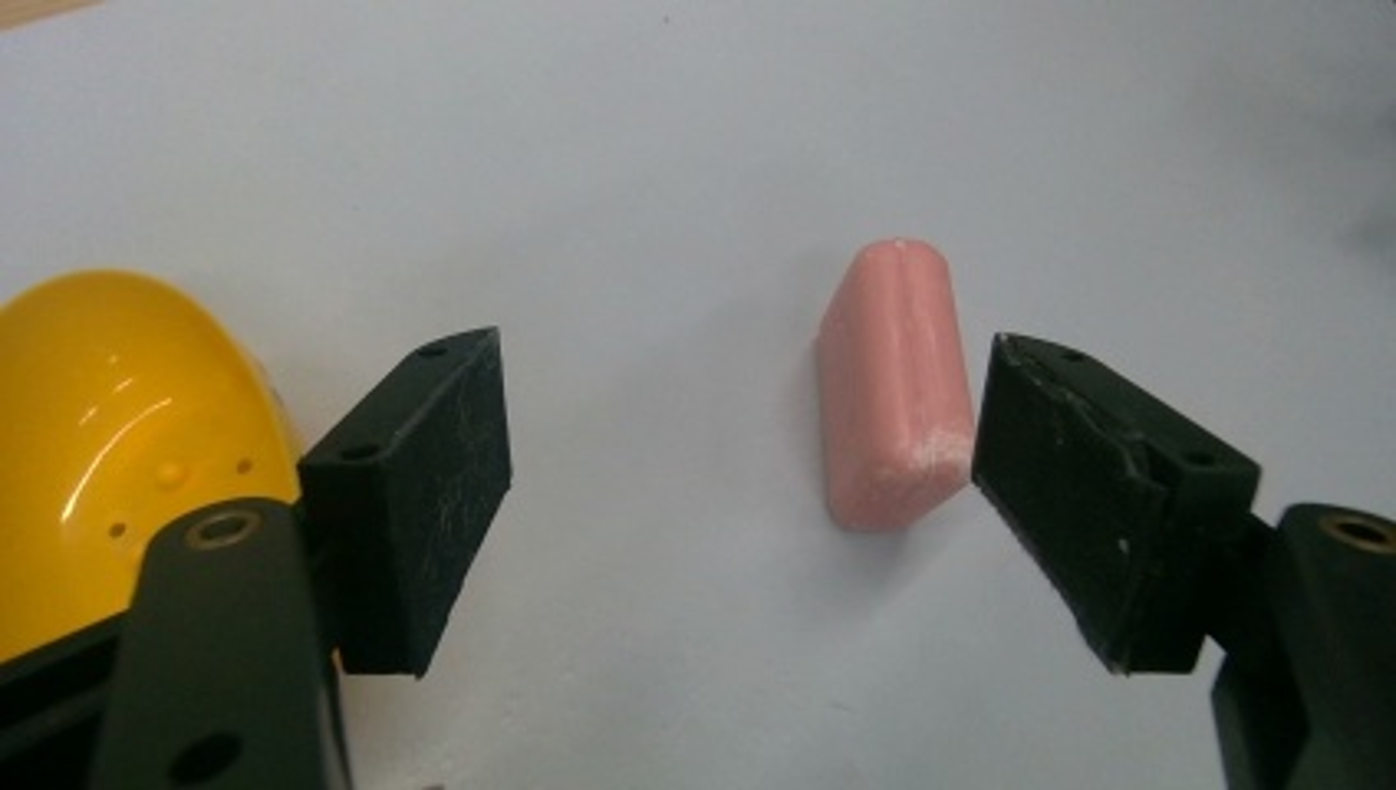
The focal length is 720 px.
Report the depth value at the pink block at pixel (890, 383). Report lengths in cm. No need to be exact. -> Roughly 19 centimetres
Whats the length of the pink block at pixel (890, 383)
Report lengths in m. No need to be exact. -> Roughly 0.08 metres
